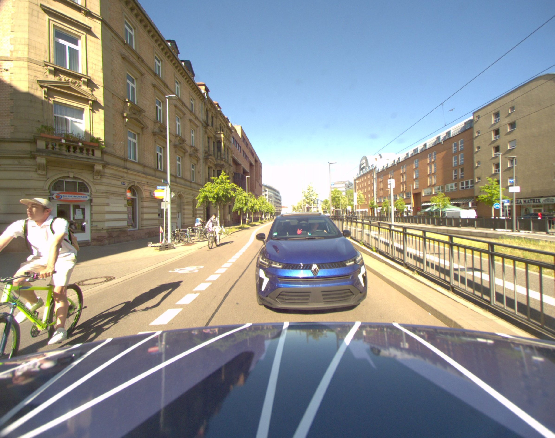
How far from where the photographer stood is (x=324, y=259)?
3.16 m

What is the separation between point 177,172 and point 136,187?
593 centimetres

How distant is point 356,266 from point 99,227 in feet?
47.0

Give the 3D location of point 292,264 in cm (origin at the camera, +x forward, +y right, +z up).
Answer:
(304, 22, -66)

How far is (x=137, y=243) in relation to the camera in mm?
13600

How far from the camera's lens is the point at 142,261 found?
29.0 ft

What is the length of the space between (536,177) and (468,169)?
40.3 ft

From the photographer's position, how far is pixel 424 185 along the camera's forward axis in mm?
51852

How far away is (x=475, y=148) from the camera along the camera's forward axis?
36.3 metres

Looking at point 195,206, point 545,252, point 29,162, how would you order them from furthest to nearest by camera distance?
point 195,206
point 29,162
point 545,252

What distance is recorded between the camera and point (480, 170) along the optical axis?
3530cm

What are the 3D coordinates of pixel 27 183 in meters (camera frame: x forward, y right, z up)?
(10.44, -11.65, 1.68)

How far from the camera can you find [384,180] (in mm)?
74170

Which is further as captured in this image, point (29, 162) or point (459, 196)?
point (459, 196)

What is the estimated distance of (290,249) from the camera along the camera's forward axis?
375 cm

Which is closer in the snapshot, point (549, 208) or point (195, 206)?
point (195, 206)

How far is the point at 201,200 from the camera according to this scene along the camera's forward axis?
2098 cm

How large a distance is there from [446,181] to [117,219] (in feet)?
185

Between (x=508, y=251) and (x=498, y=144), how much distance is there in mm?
37731

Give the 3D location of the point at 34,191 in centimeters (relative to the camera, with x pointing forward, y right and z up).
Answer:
(1053, -1144, 129)

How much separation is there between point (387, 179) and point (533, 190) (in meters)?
45.5

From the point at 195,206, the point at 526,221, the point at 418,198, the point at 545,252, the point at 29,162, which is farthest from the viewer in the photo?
the point at 418,198

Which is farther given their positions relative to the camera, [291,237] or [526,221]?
[526,221]
